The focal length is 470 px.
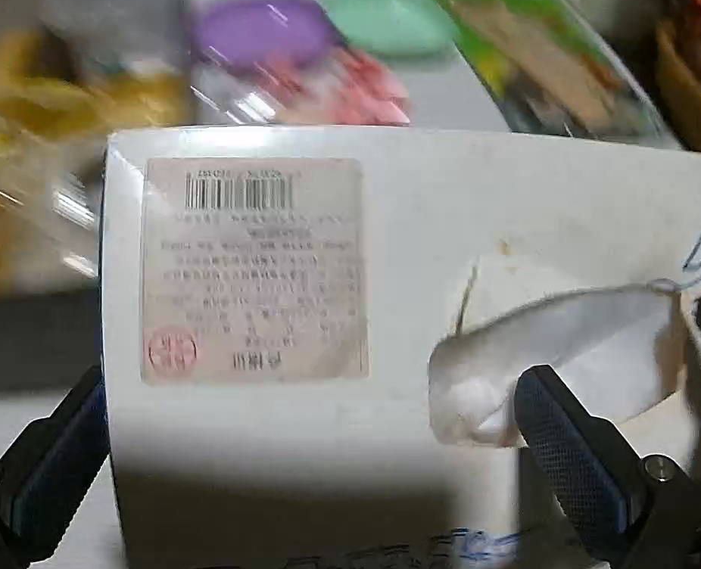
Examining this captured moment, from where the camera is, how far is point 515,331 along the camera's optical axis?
0.114 metres

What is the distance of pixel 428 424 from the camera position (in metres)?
0.107

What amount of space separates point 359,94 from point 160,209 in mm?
316

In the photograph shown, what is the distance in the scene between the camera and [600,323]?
12.3 cm

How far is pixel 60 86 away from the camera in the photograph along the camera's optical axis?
25.2 centimetres

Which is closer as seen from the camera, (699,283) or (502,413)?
(502,413)

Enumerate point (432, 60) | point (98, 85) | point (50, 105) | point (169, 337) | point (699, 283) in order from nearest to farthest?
point (169, 337)
point (699, 283)
point (50, 105)
point (98, 85)
point (432, 60)

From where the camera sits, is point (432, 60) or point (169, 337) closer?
point (169, 337)

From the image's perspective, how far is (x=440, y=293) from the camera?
4.34 inches

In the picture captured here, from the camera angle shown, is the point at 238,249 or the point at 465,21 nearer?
the point at 238,249

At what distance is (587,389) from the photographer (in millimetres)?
122

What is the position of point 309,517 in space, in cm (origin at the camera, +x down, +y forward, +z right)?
(5.5, 9.9, -0.9)

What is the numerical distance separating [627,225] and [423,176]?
72 millimetres

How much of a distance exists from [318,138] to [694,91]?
0.463 metres

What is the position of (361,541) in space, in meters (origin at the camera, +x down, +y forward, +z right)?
(0.063, 0.102, 0.004)

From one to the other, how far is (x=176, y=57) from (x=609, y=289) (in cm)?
32.1

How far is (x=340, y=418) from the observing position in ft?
0.335

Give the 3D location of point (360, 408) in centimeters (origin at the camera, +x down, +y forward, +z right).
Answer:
(2.8, 10.3, 0.3)

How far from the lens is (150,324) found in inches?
3.66

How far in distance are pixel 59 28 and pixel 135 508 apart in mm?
321

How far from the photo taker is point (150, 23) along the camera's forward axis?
26.5 cm

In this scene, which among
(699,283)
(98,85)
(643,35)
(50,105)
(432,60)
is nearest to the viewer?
(699,283)

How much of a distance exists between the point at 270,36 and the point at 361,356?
1.311 feet
